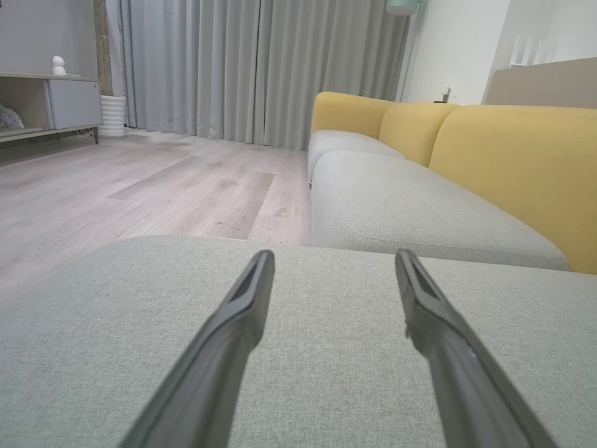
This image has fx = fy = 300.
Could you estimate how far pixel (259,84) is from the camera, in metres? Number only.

3.433

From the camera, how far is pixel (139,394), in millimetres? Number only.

205

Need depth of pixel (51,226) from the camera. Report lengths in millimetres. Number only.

1229

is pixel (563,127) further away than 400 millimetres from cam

Yep

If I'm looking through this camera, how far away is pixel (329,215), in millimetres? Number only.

776

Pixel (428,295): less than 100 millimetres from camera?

Yep

